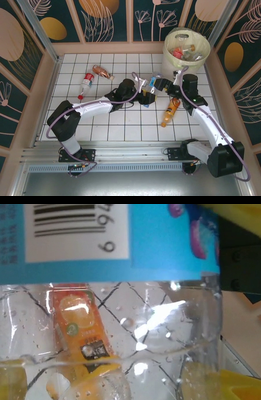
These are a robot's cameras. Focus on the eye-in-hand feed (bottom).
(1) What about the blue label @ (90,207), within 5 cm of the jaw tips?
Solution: No.
